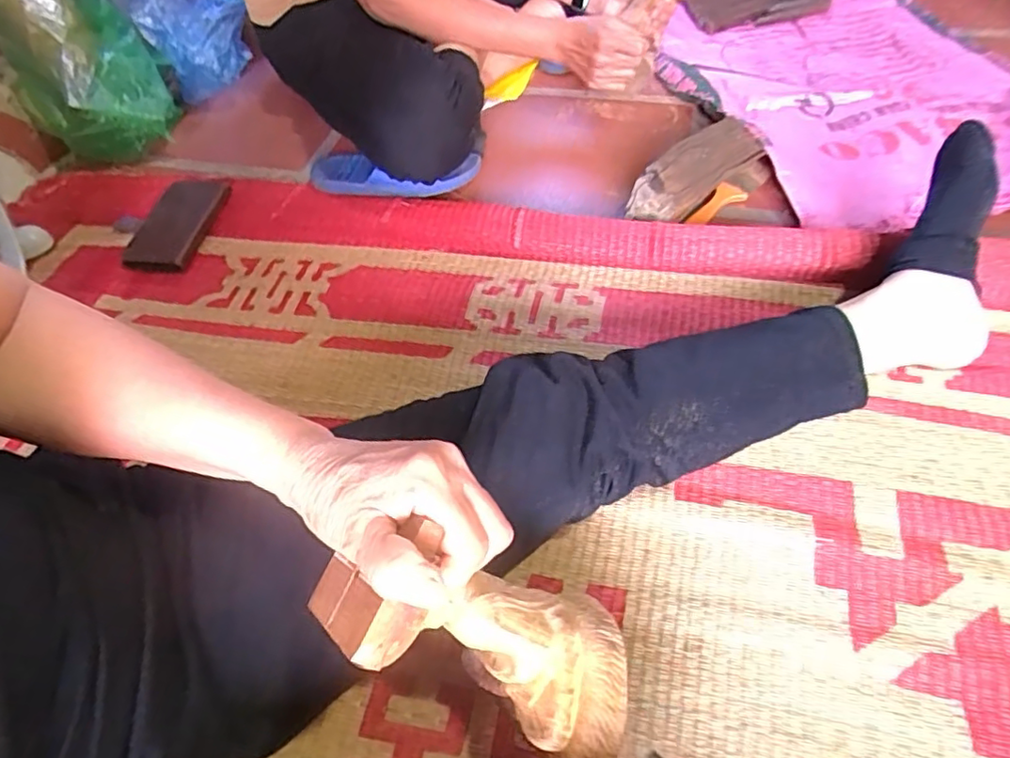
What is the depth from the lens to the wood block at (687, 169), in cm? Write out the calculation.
Opposite edges: (627, 218), (744, 124)
True size across the line of sight ≈ 17.6 cm
Size in the image = √((744 − 627)² + (218 − 124)²) = 150 px
Focal length ≈ 590 px
Depth = focal length × true size / size in the image = 590 × 17.6 / 150 = 69.2 cm
